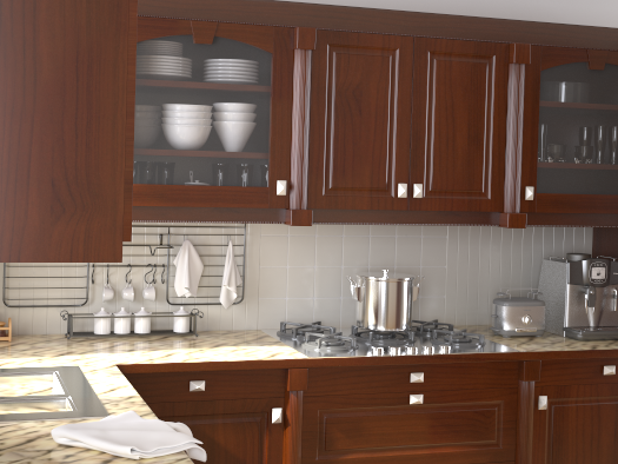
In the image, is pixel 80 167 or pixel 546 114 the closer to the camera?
pixel 80 167

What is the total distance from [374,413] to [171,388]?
2.42 ft

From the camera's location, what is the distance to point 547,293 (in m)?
4.28

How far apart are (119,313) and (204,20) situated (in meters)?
1.12

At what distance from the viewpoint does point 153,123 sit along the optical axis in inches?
136

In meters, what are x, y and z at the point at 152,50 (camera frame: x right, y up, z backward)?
(-0.52, 0.61, -3.44)

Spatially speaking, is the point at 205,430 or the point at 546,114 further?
the point at 546,114

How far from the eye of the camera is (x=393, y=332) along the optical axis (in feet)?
13.4

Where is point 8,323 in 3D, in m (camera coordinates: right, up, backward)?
(-1.07, -0.32, -3.69)

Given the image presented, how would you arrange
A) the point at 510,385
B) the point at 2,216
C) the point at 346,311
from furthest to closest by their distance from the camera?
the point at 346,311
the point at 510,385
the point at 2,216

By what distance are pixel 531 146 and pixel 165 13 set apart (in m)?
1.46

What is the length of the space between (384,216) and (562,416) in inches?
39.8

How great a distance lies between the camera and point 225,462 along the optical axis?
11.5 ft

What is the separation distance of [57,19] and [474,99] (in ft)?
6.99

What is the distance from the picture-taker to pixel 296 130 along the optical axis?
361 centimetres

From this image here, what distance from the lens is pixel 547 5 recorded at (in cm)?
445

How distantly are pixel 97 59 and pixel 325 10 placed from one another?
1.72 metres

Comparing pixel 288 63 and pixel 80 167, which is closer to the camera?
pixel 80 167

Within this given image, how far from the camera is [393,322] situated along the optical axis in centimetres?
388

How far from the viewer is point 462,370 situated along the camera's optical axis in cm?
377

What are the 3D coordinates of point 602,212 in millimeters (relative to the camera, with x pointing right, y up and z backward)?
(1135, 76, -4059)

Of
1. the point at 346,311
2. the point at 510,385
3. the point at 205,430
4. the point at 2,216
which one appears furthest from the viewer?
the point at 346,311

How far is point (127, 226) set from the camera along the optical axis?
211cm
